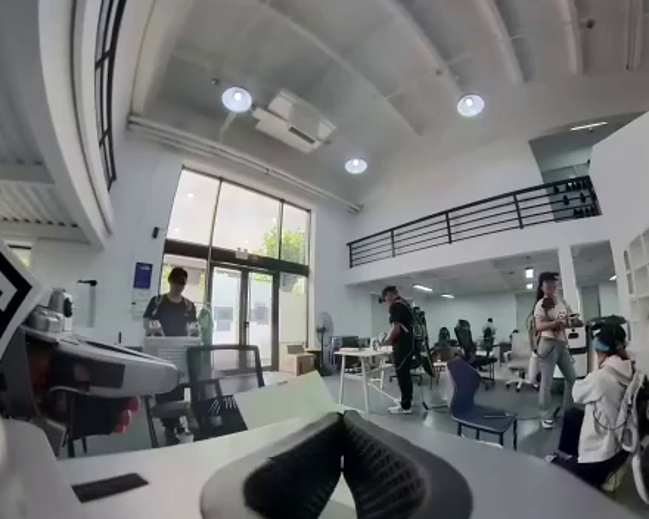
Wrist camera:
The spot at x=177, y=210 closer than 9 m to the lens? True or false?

true

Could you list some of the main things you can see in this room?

I can see several people, chairs, a white table, tall windows with glass doors, cardboard boxes, a standing fan, ceiling lights and a balcony with a black railing.

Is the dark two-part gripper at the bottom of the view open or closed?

It looks closed, or nearly so.

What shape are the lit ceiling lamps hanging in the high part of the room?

The lit ceiling lamps look round.

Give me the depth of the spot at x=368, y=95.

Estimated at 5.38 m.

